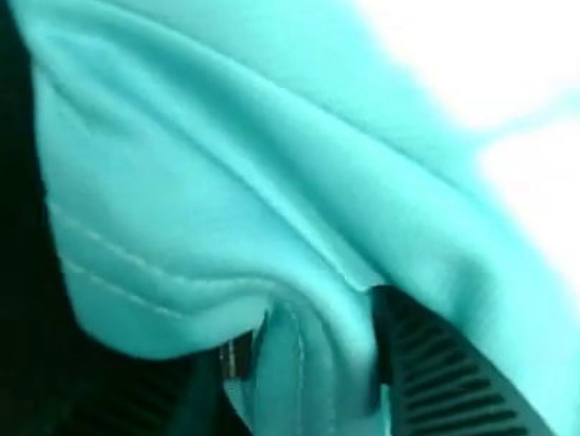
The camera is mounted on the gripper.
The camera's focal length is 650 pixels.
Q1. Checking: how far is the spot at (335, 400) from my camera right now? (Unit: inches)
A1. 5 inches.

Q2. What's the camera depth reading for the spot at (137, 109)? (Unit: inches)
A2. Maybe 4 inches.

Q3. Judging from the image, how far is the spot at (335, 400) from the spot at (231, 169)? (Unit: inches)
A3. The distance is about 2 inches.

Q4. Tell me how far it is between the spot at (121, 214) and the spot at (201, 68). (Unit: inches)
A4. Estimated: 1 inch.

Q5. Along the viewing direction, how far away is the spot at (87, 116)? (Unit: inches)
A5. That's 4 inches.

